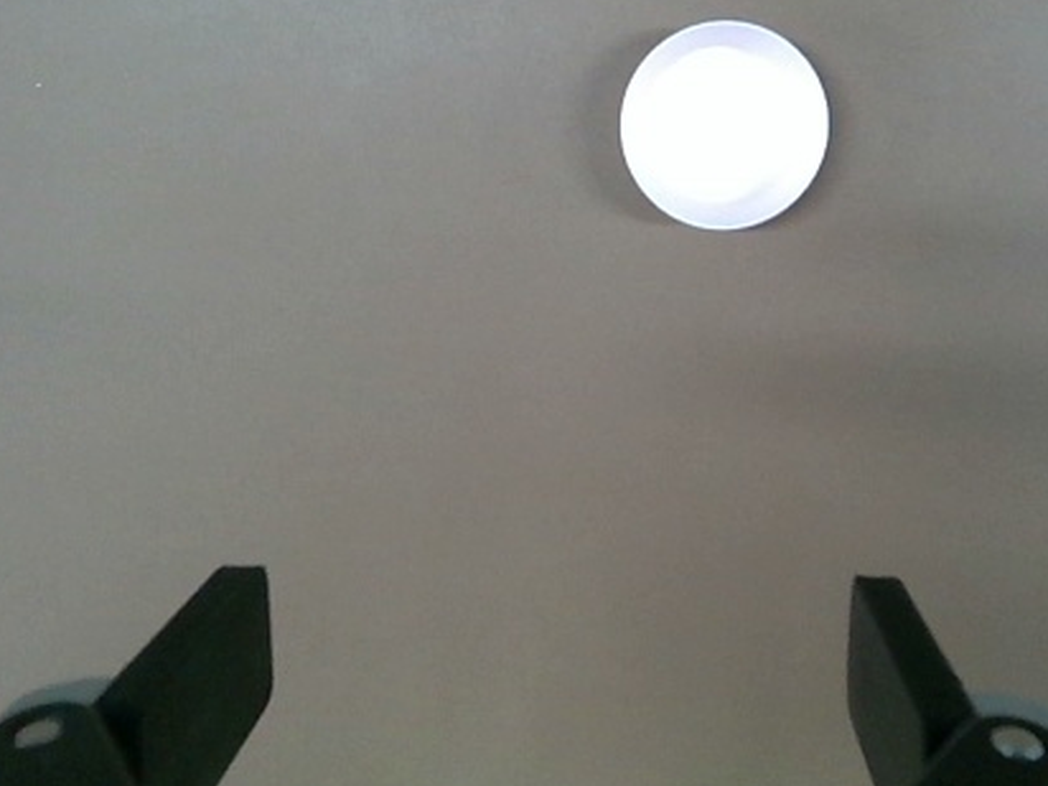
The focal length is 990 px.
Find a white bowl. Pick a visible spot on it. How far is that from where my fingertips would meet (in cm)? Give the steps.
Where the fingertips would meet: pixel (561, 633), depth: about 16.4 cm
White bowl: pixel (723, 125), depth: about 60.9 cm
Ahead = object depth - fingertip depth = 60.9 - 16.4 = 44.5 cm
Right of the fingertips: about 7.2 cm
Down from the fingertips: about -14.5 cm
Distance = sqrt(ahead^2 + right^2 + down^2) = sqrt(44.5^2 + 7.2^2 + (-14.5)^2) = 47.4 cm
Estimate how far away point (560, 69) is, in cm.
60.8
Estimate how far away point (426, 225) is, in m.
0.626
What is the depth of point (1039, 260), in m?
0.613
